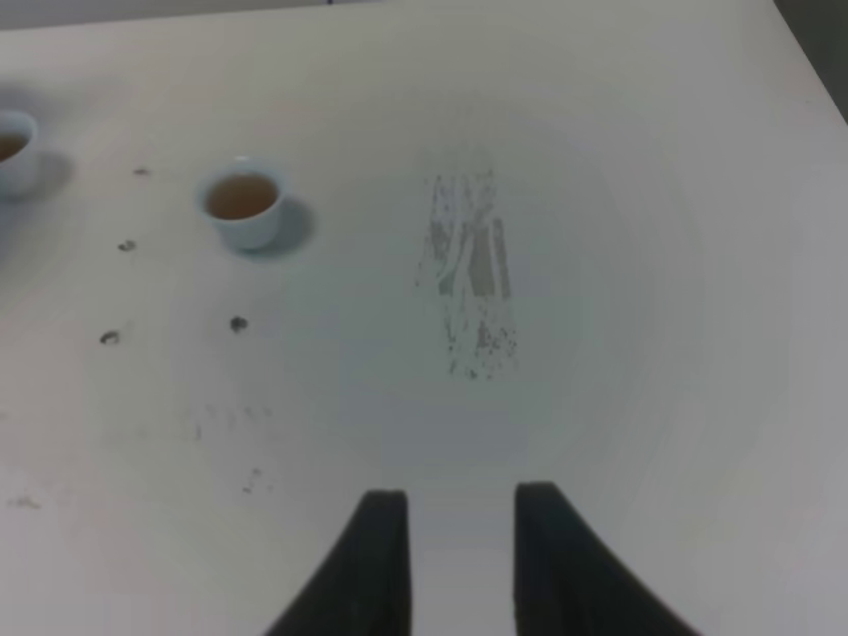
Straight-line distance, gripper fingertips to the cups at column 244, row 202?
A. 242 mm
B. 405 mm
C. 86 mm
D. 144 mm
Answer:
B.
